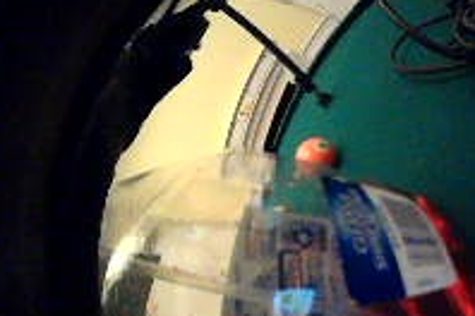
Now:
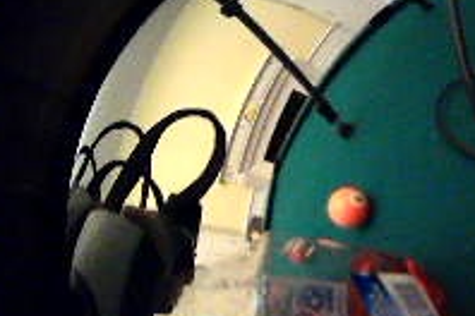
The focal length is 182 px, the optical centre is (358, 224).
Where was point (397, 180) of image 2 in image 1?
[364, 126]
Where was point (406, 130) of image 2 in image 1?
[373, 81]
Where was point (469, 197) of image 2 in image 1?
[427, 115]
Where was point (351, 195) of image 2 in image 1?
[316, 142]
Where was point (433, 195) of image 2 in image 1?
[394, 125]
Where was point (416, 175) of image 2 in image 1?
[380, 115]
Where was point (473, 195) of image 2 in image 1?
[431, 111]
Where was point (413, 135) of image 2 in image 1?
[379, 83]
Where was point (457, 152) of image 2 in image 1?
[415, 82]
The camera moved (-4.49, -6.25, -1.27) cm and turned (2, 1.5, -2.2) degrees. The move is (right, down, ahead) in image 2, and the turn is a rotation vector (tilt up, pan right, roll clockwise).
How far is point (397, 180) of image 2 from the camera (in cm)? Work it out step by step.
Match in image 1: (364, 126)
Lens distortion: too large to triangulate
Estimated depth ≈ 23.7 cm
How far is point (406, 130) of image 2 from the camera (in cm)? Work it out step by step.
Match in image 1: (373, 81)
Lens distortion: too large to triangulate
Estimated depth ≈ 23.7 cm
